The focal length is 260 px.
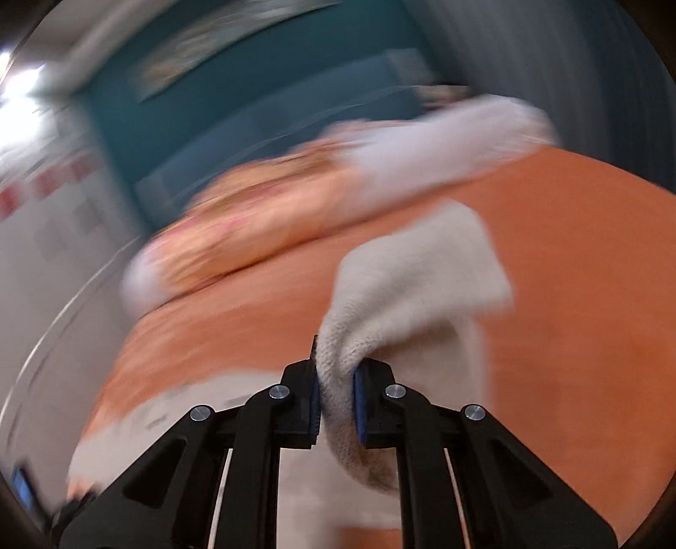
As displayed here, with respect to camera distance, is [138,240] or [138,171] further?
[138,240]

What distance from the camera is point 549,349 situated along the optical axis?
198mm

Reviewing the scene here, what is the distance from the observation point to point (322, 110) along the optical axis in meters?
1.248

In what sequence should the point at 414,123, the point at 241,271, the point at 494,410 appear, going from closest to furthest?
the point at 494,410
the point at 414,123
the point at 241,271

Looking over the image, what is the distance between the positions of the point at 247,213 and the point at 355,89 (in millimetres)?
1080

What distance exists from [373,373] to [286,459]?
7.86 inches

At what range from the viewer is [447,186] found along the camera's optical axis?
0.583 meters

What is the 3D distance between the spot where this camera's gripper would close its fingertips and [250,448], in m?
0.079

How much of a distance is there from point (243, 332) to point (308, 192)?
1.164 feet

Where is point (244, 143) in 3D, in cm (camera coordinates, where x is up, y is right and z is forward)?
(76.6, -53.4, 131.2)

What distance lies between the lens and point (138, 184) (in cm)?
137.2

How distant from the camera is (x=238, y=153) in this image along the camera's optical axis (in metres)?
1.335

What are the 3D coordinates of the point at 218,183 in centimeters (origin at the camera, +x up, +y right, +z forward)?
(40.8, -52.4, 103.0)

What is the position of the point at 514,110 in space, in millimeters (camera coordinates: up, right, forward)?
(504, 544, 542)

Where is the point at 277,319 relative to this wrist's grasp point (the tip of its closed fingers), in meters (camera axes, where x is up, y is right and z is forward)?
(-0.044, -0.110, 0.342)

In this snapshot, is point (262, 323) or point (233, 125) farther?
point (233, 125)

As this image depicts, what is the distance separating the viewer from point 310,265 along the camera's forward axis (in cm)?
57.3

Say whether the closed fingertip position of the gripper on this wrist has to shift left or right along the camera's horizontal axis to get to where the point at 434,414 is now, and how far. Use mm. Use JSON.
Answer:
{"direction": "right", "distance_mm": 28}

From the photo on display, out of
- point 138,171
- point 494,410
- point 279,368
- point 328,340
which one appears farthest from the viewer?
point 138,171

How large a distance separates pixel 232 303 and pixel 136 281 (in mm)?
562

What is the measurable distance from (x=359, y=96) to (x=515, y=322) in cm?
142.9

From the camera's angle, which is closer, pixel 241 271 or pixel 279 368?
pixel 279 368

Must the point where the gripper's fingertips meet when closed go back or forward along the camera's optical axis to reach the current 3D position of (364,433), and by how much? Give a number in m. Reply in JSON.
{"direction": "back", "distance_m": 0.062}

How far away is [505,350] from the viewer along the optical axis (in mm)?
230

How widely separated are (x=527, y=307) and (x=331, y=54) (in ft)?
5.200

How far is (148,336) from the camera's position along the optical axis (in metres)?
0.712

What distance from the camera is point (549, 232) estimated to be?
12.19 inches
